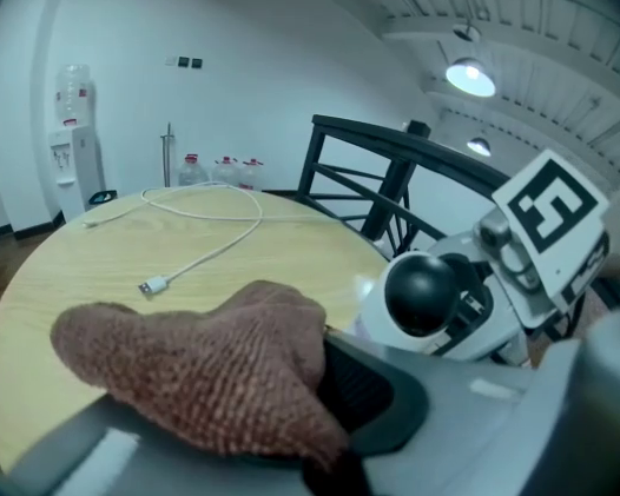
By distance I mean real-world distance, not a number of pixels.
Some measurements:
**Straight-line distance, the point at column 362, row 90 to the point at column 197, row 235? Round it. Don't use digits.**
nine feet

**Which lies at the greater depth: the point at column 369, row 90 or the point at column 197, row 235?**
the point at column 369, row 90

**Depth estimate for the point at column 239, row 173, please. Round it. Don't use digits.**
five feet

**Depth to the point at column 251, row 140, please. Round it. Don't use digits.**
five feet

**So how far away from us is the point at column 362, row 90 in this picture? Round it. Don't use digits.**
six feet

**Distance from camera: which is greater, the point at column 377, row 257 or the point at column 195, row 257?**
the point at column 377, row 257

